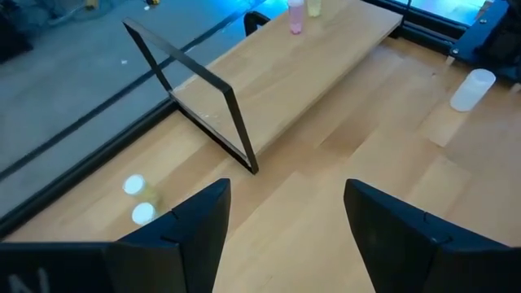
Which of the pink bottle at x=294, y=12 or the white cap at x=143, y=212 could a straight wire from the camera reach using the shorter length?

the white cap

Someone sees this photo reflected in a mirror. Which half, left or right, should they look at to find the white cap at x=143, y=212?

right

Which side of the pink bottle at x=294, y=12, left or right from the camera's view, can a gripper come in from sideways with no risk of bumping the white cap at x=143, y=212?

right

